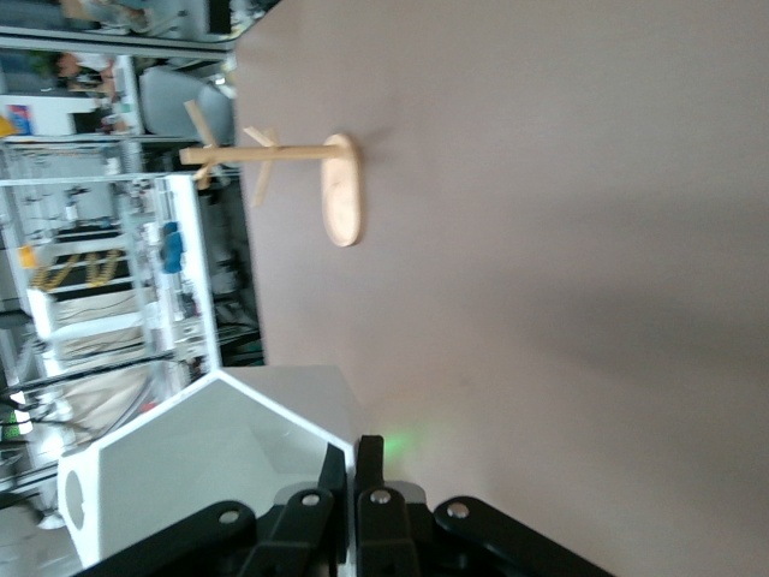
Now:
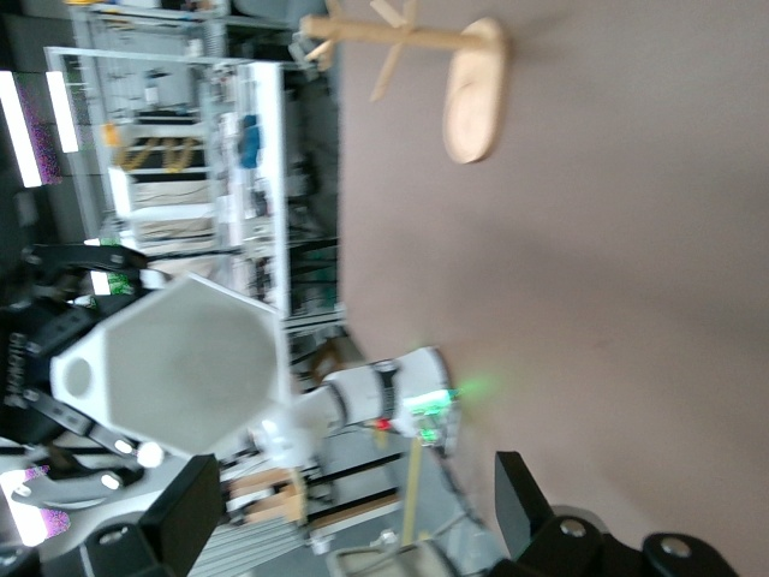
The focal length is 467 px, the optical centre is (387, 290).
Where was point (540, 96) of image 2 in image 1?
[386, 188]
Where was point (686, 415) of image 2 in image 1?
[528, 426]
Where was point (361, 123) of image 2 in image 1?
[264, 221]
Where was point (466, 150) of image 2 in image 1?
[344, 236]
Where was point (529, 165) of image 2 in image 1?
[389, 242]
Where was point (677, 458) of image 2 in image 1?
[531, 465]
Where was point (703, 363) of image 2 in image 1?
[527, 381]
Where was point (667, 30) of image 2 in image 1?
[450, 137]
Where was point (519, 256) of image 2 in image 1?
[397, 318]
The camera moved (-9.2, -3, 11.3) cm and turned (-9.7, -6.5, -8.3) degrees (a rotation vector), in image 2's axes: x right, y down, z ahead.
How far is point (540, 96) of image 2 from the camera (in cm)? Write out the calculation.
In image 1: (386, 188)
Lens distortion: small
Without the rotation = (386, 188) rotated by (9.7, 6.5, 8.3) degrees = (462, 105)
Shift in x = 462 - 540 = -78 px
Pixels from centre = 462 - 387 = 75 px
Depth = (focal length * move right - pixels from centre * move ahead) / shift = (467 * (-9.2) - 75 * 11.3) / (-78) = (-4296.4 - 847.5) / (-78) = -5143.9 / (-78) = 65.9 cm
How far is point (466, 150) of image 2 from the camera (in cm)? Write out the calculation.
In image 1: (344, 236)
Lens distortion: small
Without the rotation = (344, 236) rotated by (9.7, 6.5, 8.3) degrees = (411, 152)
Shift in x = 411 - 466 = -55 px
Pixels from centre = 411 - 387 = 24 px
Depth = (focal length * move right - pixels from centre * move ahead) / shift = (467 * (-9.2) - 24 * 11.3) / (-55) = (-4296.4 - 271.2) / (-55) = -4567.6 / (-55) = 83.0 cm
